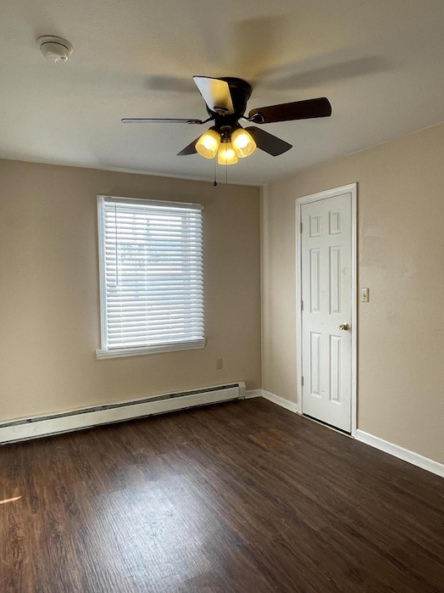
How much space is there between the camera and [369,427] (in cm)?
339

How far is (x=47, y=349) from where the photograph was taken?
3.65 meters

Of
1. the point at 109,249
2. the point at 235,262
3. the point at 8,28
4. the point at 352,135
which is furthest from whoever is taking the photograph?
the point at 235,262

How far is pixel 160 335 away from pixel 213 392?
0.89 metres

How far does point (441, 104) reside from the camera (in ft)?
8.18

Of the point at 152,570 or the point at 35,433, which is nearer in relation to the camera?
the point at 152,570

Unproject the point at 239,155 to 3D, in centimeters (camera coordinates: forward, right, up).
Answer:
(228, 10, 81)

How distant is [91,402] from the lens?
3.85 m

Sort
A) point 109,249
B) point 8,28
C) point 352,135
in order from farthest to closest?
point 109,249 > point 352,135 > point 8,28

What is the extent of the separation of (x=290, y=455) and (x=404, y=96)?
105 inches

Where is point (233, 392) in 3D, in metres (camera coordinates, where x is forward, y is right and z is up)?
(4.52, 0.13, -1.11)

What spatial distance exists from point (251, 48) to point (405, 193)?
1.77 metres

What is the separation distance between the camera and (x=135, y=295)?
13.1ft

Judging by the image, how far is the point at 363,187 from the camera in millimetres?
3375

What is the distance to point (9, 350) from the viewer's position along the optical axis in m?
3.50

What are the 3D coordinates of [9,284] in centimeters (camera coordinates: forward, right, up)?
(348, -189, 10)

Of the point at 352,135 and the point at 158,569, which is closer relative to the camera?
the point at 158,569

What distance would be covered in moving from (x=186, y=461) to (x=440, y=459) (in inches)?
74.0

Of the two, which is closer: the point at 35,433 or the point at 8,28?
the point at 8,28

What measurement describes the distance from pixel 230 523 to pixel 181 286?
247cm

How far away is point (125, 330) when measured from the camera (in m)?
3.96

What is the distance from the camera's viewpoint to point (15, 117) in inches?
102

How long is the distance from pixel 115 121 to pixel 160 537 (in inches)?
103
